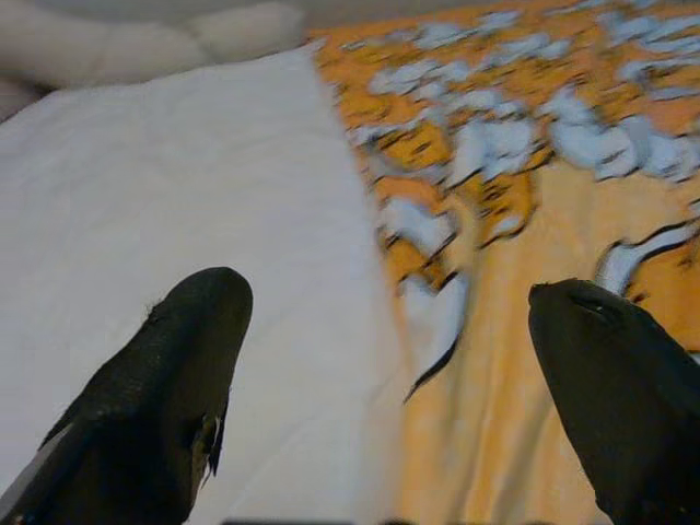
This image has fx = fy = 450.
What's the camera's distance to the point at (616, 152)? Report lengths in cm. 49.6cm.
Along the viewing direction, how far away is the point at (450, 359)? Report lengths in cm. 30.9cm.
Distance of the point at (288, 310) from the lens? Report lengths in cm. 39.7cm.
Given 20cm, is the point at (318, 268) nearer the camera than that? No.
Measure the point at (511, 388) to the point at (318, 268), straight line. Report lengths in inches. 8.3in.
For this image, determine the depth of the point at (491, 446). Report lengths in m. 0.281m.
